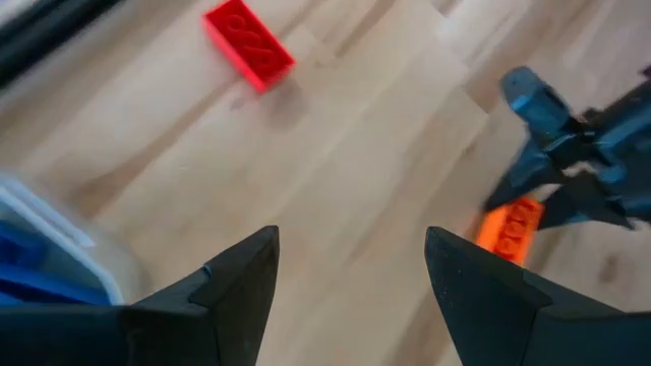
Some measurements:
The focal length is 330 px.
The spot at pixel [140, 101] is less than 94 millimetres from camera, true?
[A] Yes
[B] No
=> [B] No
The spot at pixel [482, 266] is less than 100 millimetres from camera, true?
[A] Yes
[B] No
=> [A] Yes
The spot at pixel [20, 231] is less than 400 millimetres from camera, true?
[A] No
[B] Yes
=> [B] Yes
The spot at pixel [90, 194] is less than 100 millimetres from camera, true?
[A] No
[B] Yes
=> [A] No
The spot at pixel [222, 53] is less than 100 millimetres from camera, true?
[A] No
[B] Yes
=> [A] No
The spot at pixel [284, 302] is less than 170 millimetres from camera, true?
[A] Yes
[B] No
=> [B] No
